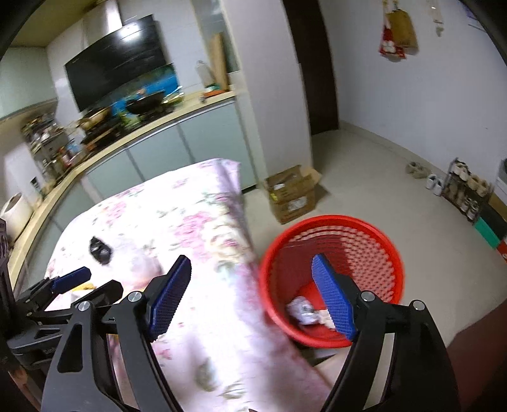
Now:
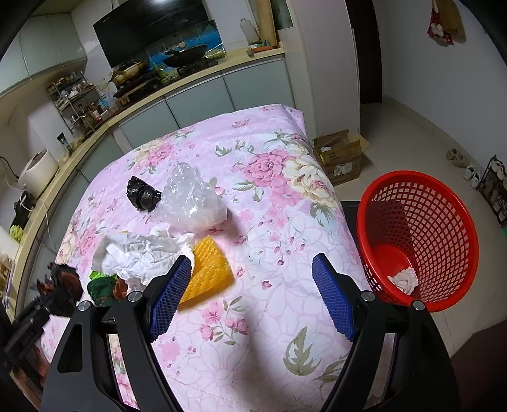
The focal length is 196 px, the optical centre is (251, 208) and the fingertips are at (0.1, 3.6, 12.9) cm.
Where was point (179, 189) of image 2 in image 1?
[121, 254]
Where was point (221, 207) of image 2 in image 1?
[151, 266]
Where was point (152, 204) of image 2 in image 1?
[108, 260]
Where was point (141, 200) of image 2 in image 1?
[101, 256]
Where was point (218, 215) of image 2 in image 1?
[148, 273]
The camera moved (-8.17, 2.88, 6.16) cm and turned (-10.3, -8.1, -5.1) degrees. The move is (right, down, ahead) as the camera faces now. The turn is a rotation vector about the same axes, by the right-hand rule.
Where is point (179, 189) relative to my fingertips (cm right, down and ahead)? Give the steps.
In image 1: (121, 254)
Lens distortion: too large to triangulate
Estimated depth ≈ 20.9 cm
Right of the camera ≈ -8.1 cm
Down from the camera ≈ -2.0 cm
Offset = (right, down, depth) - fingertips = (-8.1, -2.0, 20.9) - (0.1, 3.6, 12.9) = (-8.2, -5.6, 8.0) cm
Between the fingers? no
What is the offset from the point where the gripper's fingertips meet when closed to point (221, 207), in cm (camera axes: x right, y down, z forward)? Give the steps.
In image 1: (151, 266)
Lens distortion: too large to triangulate
Estimated depth ≈ 21.6 cm
Right of the camera = (x - centre x) × depth / focal length = (221 - 251) × 21.6 / 196 = -3.3 cm
Down from the camera = (y - centre y) × depth / focal length = (207 - 208) × 21.6 / 196 = -0.1 cm
Offset = (right, down, depth) - fingertips = (-3.3, -0.1, 21.6) - (0.1, 3.6, 12.9) = (-3.4, -3.7, 8.7) cm
Between the fingers? no
